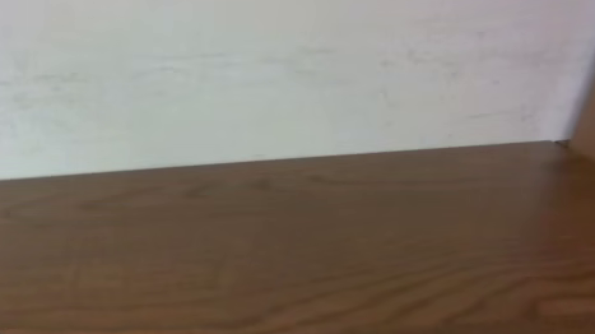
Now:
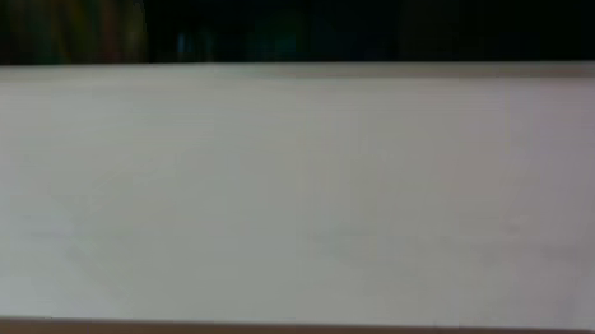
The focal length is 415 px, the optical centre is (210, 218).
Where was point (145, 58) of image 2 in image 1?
out of view
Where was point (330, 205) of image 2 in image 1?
[295, 20]
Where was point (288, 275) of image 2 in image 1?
[254, 107]
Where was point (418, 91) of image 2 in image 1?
out of view
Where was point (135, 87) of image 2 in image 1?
out of view
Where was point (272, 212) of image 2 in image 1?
[232, 33]
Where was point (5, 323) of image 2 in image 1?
out of view
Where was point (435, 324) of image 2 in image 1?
[403, 148]
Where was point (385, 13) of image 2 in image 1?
out of view
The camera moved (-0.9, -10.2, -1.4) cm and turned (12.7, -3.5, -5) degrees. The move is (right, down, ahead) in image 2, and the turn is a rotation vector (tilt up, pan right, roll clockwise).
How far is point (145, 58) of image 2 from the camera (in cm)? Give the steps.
In image 1: out of view, so can't triangulate
Depth by eye ≈ 56.6 cm
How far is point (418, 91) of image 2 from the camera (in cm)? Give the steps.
In image 1: out of view, so can't triangulate
Depth by eye ≈ 51.3 cm
